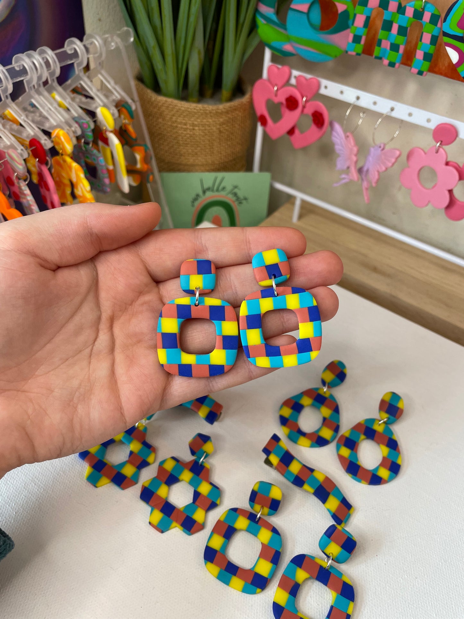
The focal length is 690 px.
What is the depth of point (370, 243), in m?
0.560
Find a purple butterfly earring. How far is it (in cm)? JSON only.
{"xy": [377, 160], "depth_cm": 46.5}
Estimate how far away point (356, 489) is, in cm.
39.4
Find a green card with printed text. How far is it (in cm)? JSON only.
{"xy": [216, 197], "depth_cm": 56.7}
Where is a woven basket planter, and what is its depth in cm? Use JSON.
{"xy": [197, 132], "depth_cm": 53.6}
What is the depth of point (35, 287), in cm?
38.0
